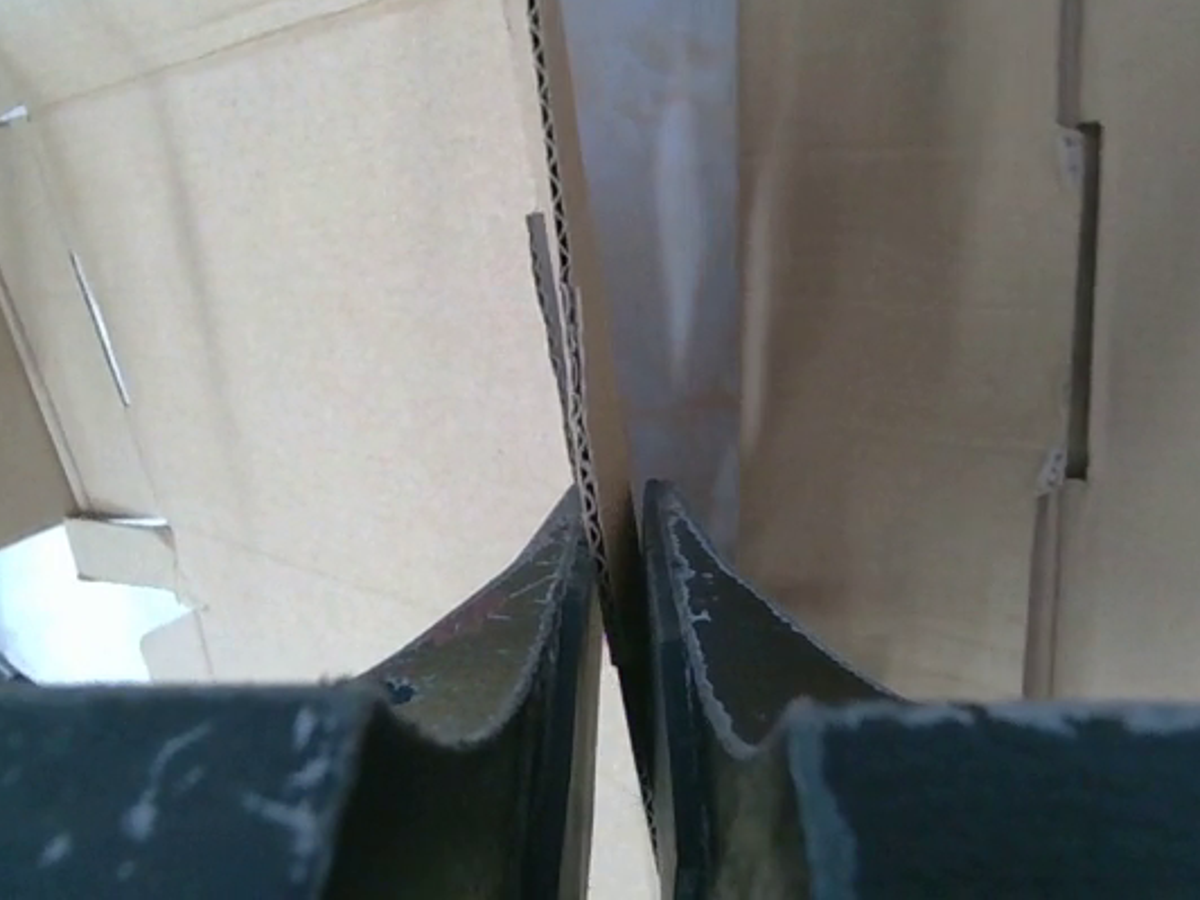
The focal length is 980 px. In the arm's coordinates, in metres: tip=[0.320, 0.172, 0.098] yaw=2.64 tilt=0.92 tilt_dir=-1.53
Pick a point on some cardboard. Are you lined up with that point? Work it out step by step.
Cardboard: pixel (912, 206)
Spot straight below the gripper: (773, 445)
Gap right in the picture ≈ 0.027 m
Gap up in the picture ≈ 0.046 m
Picture right, in the arm's axes = (cos(yaw), sin(yaw)) = (cos(2.64), sin(2.64)) = (-0.877, 0.481)
Picture up, in the arm's axes = (-sin(yaw), cos(yaw)) = (-0.481, -0.877)
Move = gap right * picture right + gap up * picture up = 0.027 * (-0.877, 0.481) + 0.046 * (-0.481, -0.877) = (-0.046, -0.027) m
Target = tip + move = (0.320, 0.172) + (-0.046, -0.027) = (0.274, 0.145) m
Length of the move = sqrt((-0.046)^2 + (-0.027)^2) = 0.053 m
Lined up (within 0.02 m)? 0.053 >= 0.02, so no
